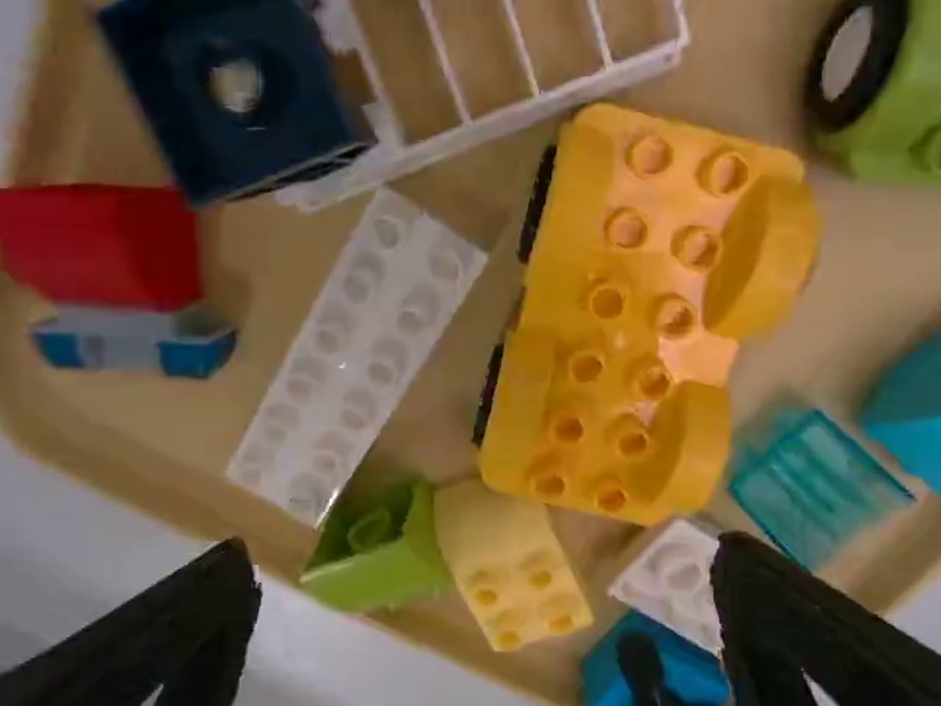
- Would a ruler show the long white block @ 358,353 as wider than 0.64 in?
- Yes
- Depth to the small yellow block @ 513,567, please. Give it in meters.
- 0.162 m
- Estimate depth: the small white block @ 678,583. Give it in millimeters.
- 172 mm
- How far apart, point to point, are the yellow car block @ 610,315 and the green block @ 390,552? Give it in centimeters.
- 8.5 cm
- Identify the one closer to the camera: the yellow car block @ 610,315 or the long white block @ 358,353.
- The yellow car block
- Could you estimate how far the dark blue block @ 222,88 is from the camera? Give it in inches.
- 3.8 in
